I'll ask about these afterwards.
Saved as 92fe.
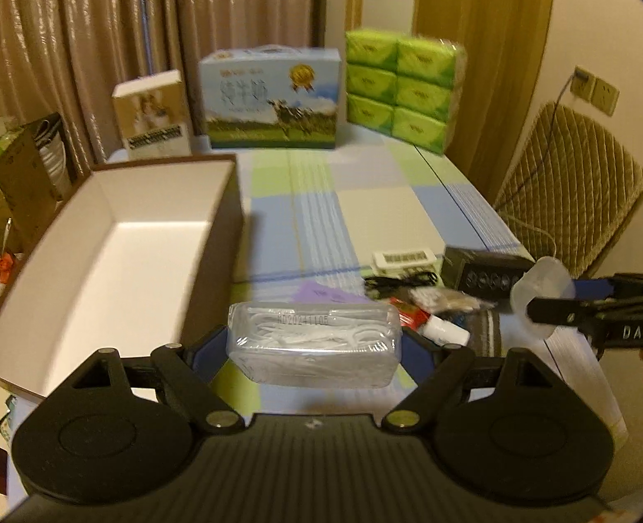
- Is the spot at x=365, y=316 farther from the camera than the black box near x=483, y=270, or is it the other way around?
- the black box near x=483, y=270
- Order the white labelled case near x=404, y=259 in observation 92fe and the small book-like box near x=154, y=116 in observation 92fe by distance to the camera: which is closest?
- the white labelled case
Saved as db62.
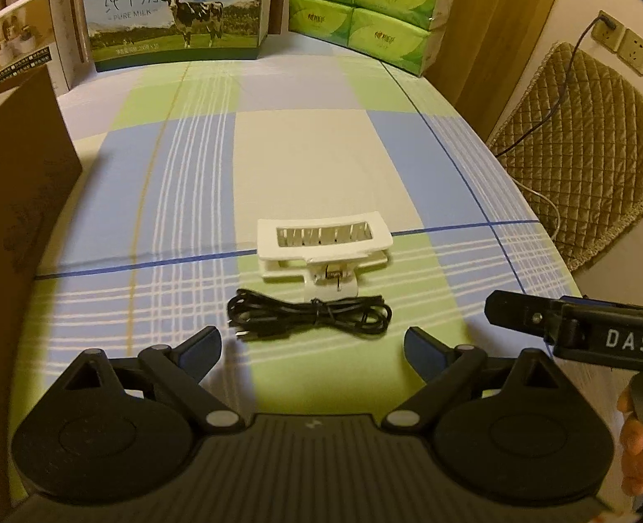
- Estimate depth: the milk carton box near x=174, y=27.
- 29.7 cm
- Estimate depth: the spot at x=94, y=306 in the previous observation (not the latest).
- 33.2 cm
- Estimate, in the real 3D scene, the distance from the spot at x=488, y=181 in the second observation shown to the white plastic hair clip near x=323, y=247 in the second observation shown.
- 22.1 cm
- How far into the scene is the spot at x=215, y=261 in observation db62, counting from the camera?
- 19.7 cm
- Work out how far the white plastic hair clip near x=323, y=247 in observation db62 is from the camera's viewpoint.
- 18.5 cm
